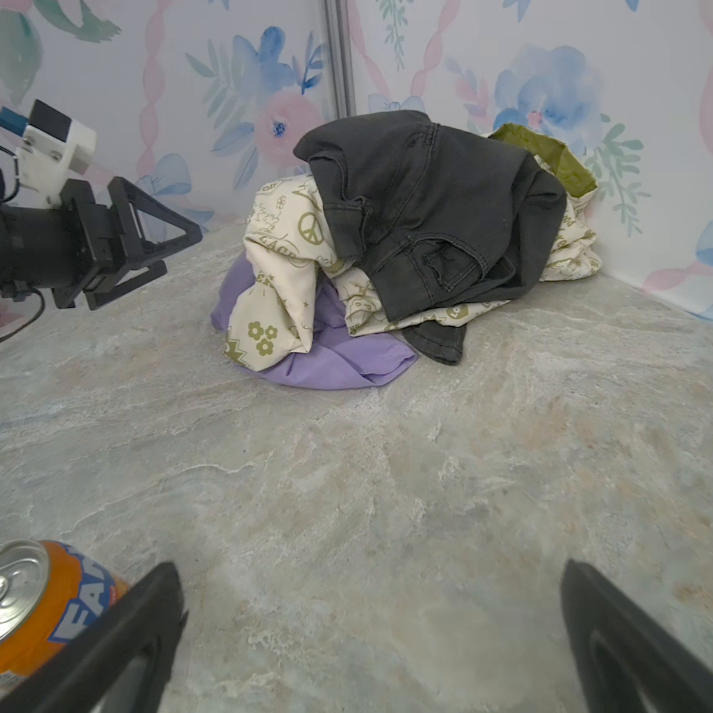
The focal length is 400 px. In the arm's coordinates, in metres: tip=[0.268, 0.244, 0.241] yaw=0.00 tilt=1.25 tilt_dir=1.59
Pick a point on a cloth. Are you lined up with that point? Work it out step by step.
Cloth: pixel (346, 364)
Where the gripper would land if lowered straight down: (391, 707)
Gap right in the picture ≈ -0.040 m
Gap up in the picture ≈ 0.259 m
Picture right, in the arm's axes = (cos(yaw), sin(yaw)) = (cos(0.00), sin(0.00)) = (1.000, 0.000)
Picture up, in the arm's axes = (-sin(yaw), cos(yaw)) = (0.000, 1.000)
Move = gap right × picture right + gap up × picture up = -0.040 × (1.000, 0.000) + 0.259 × (0.000, 1.000) = (-0.040, 0.259) m
Goal = tip + move = (0.268, 0.244) + (-0.040, 0.259) = (0.228, 0.503) m
Distance to move = √((-0.040)² + 0.259²) = 0.262 m
Lined up (within 0.02 m)? 0.262 ≥ 0.02, so no
